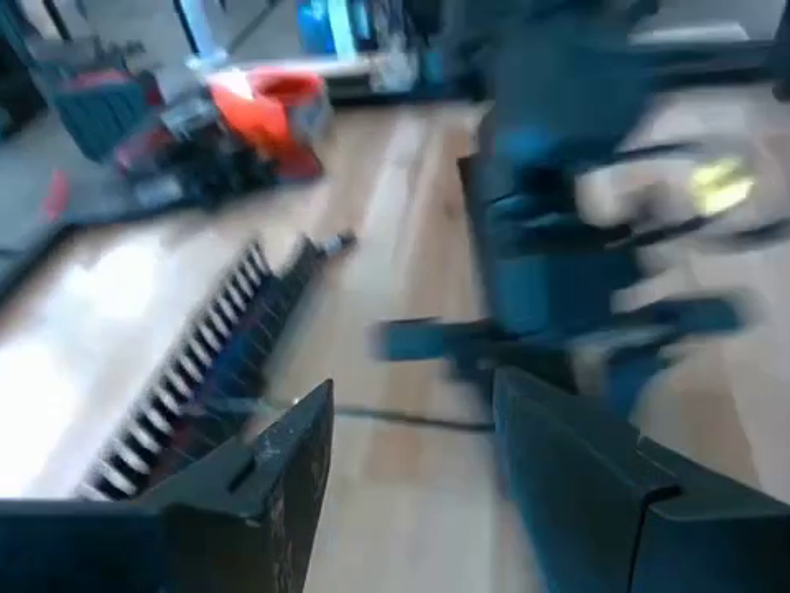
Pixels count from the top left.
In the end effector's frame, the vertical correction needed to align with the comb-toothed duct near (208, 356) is 10.5 cm down.
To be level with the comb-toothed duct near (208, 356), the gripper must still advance 23.5 cm.
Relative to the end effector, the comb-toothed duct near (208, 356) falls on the left.
